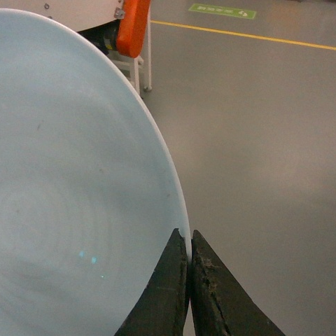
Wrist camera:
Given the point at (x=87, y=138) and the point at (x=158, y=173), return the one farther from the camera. the point at (x=87, y=138)
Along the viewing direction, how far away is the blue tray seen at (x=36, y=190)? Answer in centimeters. About 13.2 centimetres.
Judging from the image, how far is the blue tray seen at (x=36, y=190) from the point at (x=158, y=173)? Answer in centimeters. About 6.8 centimetres apart.
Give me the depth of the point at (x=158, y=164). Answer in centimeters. Estimated at 9.7 centimetres.
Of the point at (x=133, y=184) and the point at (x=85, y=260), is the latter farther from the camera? Yes.
